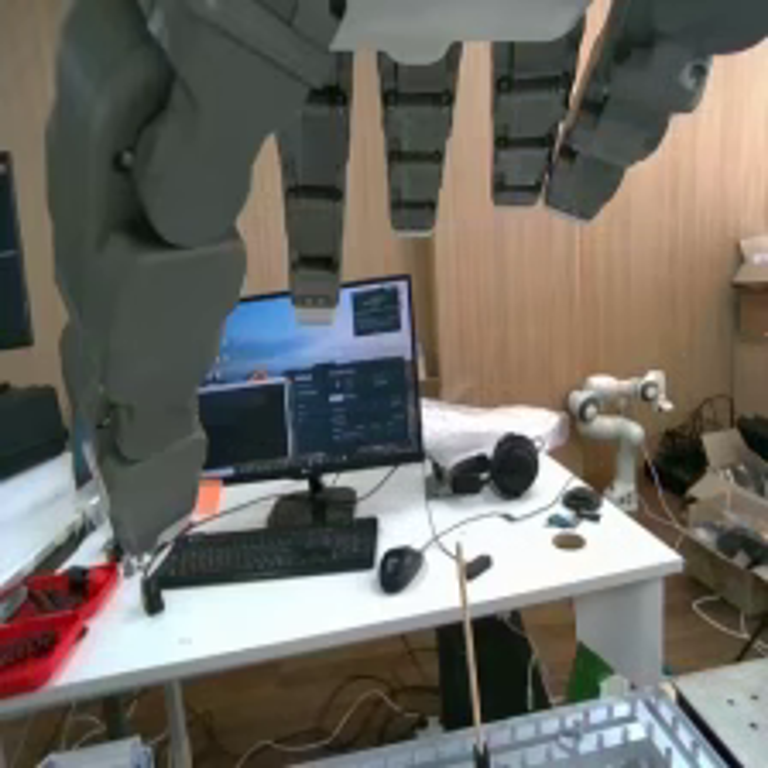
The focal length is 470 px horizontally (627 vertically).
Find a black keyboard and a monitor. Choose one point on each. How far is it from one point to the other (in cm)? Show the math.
Black keyboard: at (269, 553), depth: about 93.4 cm
Monitor: at (282, 396), depth: about 108.8 cm
Offset in the image plane: about 23.3 cm
Depth offset = 108.8 - 93.4 = 15.4 cm
Straight-line distance = sqrt(offset in the image plane^2 + depth offset^2) = sqrt(23.3^2 + 15.4^2) = 27.9 cm
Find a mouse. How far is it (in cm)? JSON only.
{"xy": [399, 567], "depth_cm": 81.1}
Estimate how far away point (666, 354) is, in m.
2.870
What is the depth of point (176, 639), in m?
0.754
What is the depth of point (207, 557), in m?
0.950
